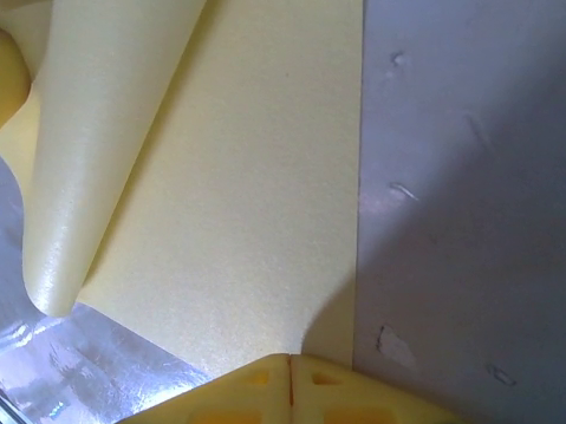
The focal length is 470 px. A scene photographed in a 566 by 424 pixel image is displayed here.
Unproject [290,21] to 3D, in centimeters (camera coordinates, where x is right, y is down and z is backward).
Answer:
(0.1, -2.7, -6.6)

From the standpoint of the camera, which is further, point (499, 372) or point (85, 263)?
point (85, 263)

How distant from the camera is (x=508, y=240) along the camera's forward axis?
5.9 cm

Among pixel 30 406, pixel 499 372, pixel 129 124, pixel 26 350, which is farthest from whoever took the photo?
pixel 30 406

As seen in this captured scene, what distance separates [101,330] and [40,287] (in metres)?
0.03

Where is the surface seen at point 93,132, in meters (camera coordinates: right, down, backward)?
(-0.036, -0.015, -0.088)

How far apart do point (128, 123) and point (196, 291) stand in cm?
4.0

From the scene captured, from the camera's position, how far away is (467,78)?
0.06 metres

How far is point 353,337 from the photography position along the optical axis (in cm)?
8.1

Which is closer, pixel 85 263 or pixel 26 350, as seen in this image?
pixel 85 263

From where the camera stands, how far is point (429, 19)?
2.16 inches

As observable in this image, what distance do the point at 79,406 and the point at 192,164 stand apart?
0.471 feet

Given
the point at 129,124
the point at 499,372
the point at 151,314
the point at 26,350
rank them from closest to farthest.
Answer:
the point at 499,372
the point at 129,124
the point at 151,314
the point at 26,350

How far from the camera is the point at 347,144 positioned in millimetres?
68

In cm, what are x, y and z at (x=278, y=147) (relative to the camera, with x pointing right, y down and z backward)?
(-0.1, -1.1, -7.6)

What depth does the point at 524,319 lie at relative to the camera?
0.202ft

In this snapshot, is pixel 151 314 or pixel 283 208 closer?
pixel 283 208

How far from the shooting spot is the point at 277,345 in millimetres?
95

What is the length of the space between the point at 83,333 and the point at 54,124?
0.09 m

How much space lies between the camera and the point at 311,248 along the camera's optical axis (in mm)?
80

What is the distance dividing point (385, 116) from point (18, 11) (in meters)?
0.08

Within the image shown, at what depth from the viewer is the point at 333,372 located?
0.269 ft
